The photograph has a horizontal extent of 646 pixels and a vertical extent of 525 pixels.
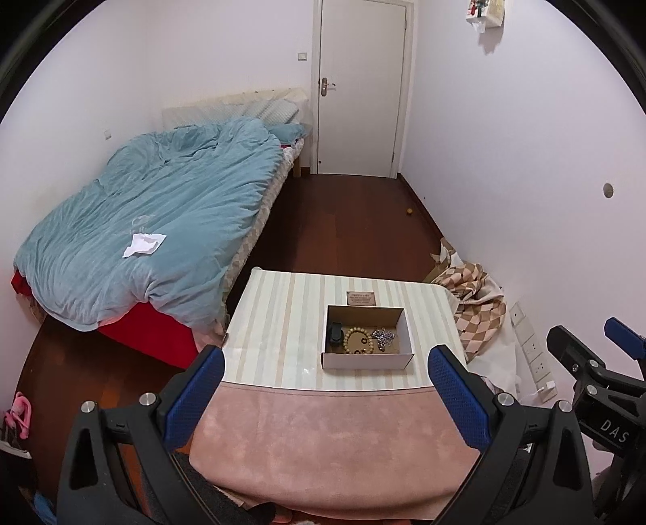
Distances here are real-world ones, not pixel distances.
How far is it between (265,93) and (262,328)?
2.231 m

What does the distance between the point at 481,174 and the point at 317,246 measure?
1.073 m

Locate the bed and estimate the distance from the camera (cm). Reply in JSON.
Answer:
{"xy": [161, 218], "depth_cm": 69.7}

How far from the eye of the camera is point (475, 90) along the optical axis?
0.908 meters

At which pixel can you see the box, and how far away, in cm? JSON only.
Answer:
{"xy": [367, 359], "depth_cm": 45.9}

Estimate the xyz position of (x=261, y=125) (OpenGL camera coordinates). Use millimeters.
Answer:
(-457, 1062, -1511)

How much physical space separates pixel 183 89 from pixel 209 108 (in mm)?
464

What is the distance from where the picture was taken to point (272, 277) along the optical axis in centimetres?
69.2

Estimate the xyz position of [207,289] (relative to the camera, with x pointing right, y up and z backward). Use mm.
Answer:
(-283, -38, -552)

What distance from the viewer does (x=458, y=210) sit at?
133.8 cm

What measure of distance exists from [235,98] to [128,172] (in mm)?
1249

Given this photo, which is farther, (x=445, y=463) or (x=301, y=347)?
(x=301, y=347)

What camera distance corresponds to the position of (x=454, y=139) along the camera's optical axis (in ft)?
4.172

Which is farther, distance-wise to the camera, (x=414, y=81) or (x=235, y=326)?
(x=414, y=81)

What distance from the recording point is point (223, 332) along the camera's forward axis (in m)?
0.630

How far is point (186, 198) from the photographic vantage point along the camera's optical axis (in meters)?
0.793

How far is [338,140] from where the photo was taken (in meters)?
2.247

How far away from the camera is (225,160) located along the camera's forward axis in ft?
3.729

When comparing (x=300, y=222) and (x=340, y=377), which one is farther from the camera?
(x=300, y=222)
